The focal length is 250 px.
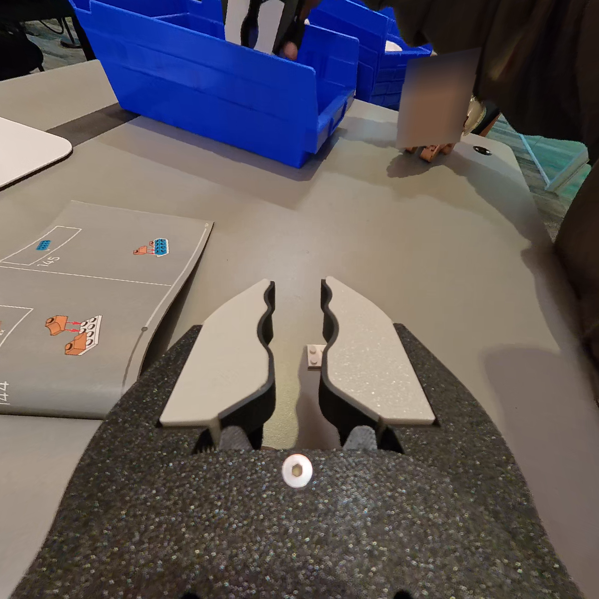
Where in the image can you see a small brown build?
(427, 150)

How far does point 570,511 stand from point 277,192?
34.3 cm

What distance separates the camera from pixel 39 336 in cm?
13.3

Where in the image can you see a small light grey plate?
[315,356]

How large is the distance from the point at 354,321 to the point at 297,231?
0.180m

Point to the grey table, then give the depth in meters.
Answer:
[389,243], 0.268 meters

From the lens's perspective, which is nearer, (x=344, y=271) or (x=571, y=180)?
(x=344, y=271)

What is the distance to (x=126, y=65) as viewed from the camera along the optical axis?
295 mm

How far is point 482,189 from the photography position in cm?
37.1

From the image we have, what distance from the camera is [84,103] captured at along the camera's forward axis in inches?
13.45

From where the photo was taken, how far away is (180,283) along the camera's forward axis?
0.181 metres

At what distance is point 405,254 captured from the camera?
260mm

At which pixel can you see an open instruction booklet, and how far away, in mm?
(97,308), 151 mm

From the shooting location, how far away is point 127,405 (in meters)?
0.066

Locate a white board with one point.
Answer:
(29, 149)

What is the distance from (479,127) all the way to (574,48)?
0.533m

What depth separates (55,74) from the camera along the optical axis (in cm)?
37.8

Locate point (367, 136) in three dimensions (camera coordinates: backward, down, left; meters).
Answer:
(-0.422, -0.274, -0.114)

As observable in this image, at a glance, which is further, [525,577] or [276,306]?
[276,306]

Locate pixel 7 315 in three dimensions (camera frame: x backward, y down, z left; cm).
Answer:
(-13.8, 0.9, 16.0)

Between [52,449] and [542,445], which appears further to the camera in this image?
[542,445]

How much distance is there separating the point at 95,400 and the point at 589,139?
0.530 meters
